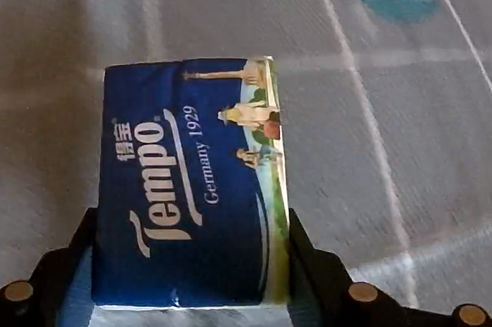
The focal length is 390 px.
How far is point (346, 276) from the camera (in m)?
0.081
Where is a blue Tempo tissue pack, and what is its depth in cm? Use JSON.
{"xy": [192, 214], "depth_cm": 9.7}
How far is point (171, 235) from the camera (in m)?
0.096
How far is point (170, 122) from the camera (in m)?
0.106
